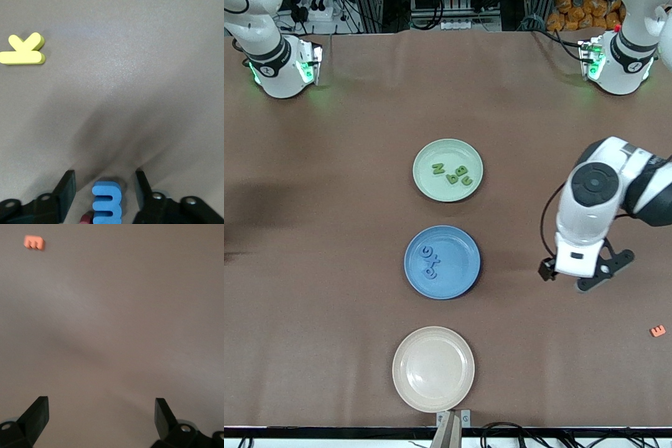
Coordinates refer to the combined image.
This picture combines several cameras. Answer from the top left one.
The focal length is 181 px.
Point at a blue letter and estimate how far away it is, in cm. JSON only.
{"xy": [107, 203], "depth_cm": 14.7}
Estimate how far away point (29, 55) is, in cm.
13.4
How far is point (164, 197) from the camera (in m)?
0.113
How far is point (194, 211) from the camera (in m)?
0.096
